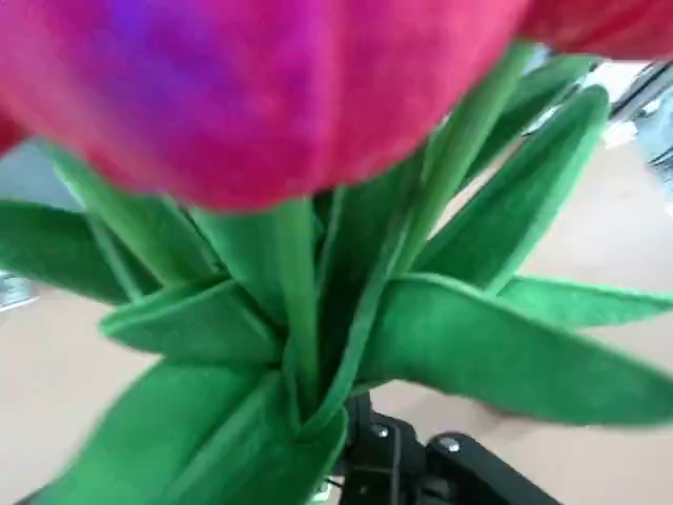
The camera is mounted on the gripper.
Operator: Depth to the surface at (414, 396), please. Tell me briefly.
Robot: Roughly 0.654m.
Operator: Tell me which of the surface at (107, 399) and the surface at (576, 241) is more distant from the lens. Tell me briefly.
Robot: It's the surface at (576, 241).
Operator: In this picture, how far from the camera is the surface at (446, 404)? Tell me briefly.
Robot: Maybe 0.653m.
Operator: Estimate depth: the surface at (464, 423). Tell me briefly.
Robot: Looks like 0.645m.
